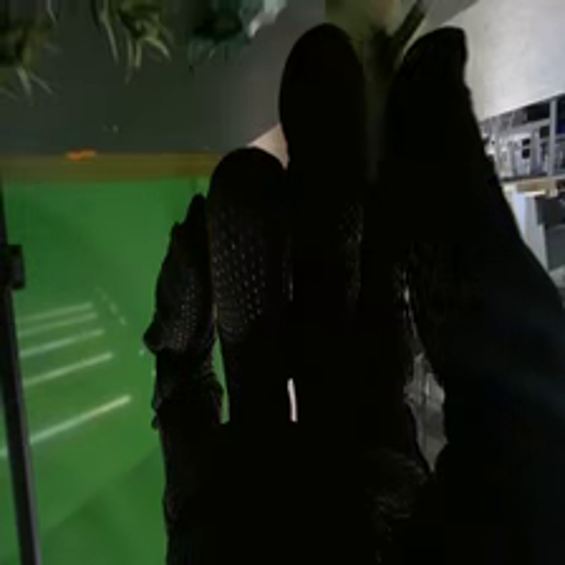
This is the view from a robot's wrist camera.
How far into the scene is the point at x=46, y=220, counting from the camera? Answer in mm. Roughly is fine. Depth: 996 mm.
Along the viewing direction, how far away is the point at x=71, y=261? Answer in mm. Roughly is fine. The camera is 1045 mm from the point at x=71, y=261.
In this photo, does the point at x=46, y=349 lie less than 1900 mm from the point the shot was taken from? Yep
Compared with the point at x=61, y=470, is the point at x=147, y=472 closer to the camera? Nope
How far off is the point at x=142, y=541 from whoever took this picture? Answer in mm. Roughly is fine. Close to 1261 mm.
